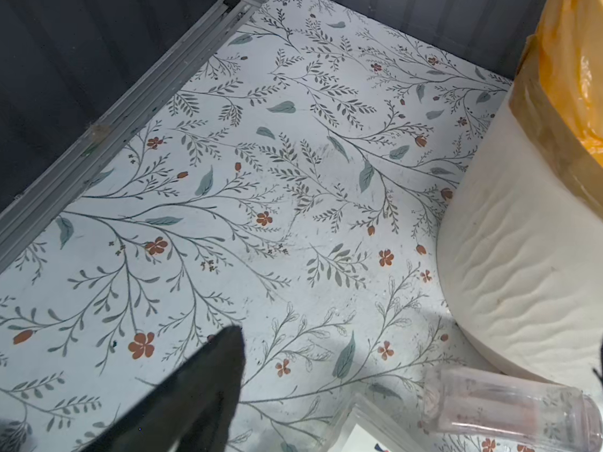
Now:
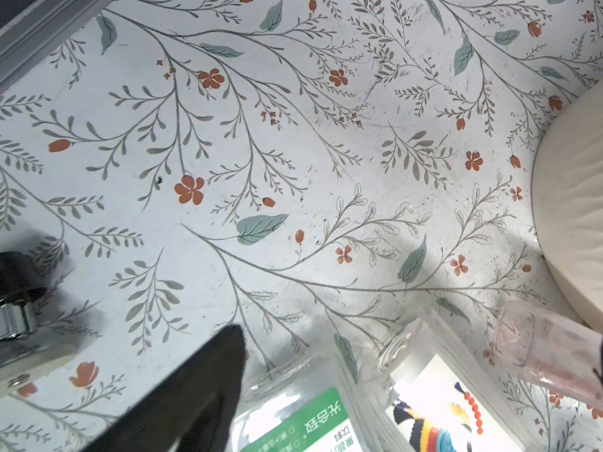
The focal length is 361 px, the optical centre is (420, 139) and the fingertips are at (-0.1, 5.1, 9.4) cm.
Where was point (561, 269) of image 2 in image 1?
[471, 331]
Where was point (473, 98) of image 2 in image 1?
[378, 207]
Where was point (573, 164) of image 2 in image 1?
[462, 241]
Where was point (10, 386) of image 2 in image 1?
out of view
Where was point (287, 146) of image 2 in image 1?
[225, 285]
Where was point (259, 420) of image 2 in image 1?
out of view
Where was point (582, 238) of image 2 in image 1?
[486, 301]
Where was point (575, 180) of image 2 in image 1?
[466, 254]
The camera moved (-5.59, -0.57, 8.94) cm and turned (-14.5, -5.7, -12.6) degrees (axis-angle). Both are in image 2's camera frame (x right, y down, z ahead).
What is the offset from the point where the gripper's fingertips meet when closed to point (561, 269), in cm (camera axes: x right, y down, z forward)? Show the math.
Match in image 1: (471, 331)
Lens distortion: small
With the camera's turn undone = (471, 331) rotated by (14.5, 5.7, 12.6) degrees = (471, 237)
Shift in x = 471 − 561 = -90 px
Pixels from centre = 471 − 420 = 51 px
Depth = (focal length × move right − pixels from centre × move ahead) ÷ shift = (361 × (-5.59) − 51 × 8.94) ÷ (-90) = (-2017.99 − 455.94) ÷ (-90) = -2473.93 ÷ (-90) = 27.5 cm
Right of the camera ≈ 10.8 cm
Down from the camera ≈ 9.3 cm
Offset = (right, down, depth) − fingertips = (10.8, 9.3, 27.5) − (-0.1, 5.1, 9.4) = (10.9, 4.2, 18.1) cm
Between the fingers? no
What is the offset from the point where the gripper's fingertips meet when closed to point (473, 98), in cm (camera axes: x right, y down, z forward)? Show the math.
Match in image 1: (378, 207)
Lens distortion: small
With the camera's turn undone = (378, 207) rotated by (14.5, 5.7, 12.6) degrees = (411, 109)
Shift in x = 411 − 473 = -62 px
Pixels from centre = 411 − 420 = -9 px
Depth = (focal length × move right − pixels from centre × move ahead) ÷ shift = (361 × (-5.59) − (-9) × 8.94) ÷ (-62) = (-2017.99 − (-80.46)) ÷ (-62) = -1937.53 ÷ (-62) = 31.3 cm
Right of the camera ≈ 4.5 cm
Down from the camera ≈ -3.3 cm
Offset = (right, down, depth) − fingertips = (4.5, -3.3, 31.3) − (-0.1, 5.1, 9.4) = (4.6, -8.4, 21.9) cm
Between the fingers? no
